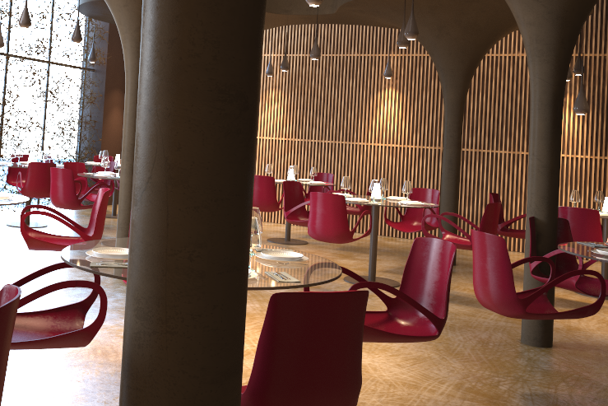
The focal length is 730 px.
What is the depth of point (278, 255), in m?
4.516
